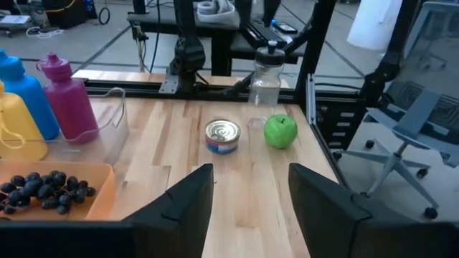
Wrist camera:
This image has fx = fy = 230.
Q: how far ahead along the gripper direction is the cap @ column 270, row 56
Report lengths in centimeters.
A: approximately 44.1 centimetres
Q: depth of the can
Report lengths in centimeters.
A: approximately 55.2 centimetres
Q: Which way is the can from the gripper, left or right?
A: left
Q: Does the direction the gripper faces take it within 4 centimetres of the cap @ column 270, row 56? Yes or no?
A: no
